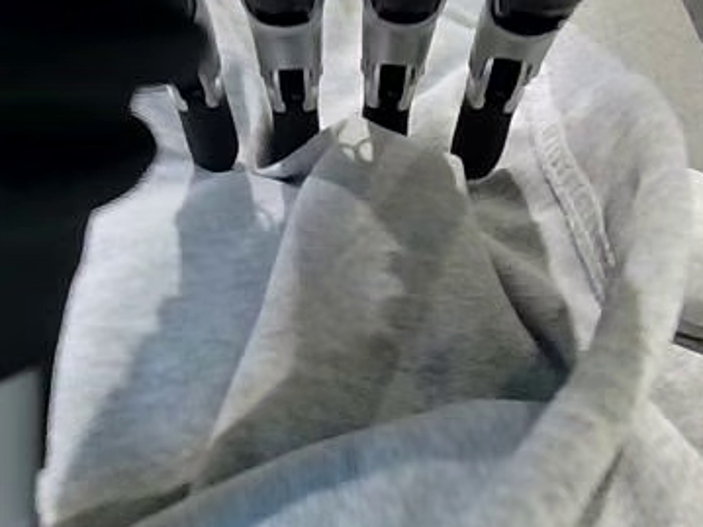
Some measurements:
With the spot at pixel <12, 377> set to zero depth, the spot at pixel <382, 234> sits at 3.3 in.
With the spot at pixel <615, 367> set to zero depth, the spot at pixel <316, 216> sits at 1.4 in.
A string stretched from the spot at pixel <382, 234> to the spot at pixel <451, 239> would measure 0.6 in.
Seen from the camera, the spot at pixel <196, 330> lies at a depth of 5.3 in.
The distance from the camera to the spot at pixel <662, 143> is 6.1 in.
